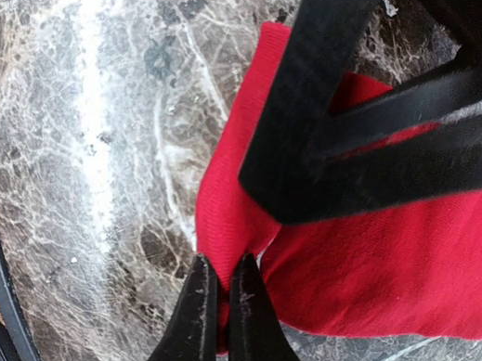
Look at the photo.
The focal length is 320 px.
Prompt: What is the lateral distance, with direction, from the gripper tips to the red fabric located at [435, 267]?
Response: Right: 8.1 cm

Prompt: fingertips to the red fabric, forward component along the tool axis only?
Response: Approx. 0.8 cm

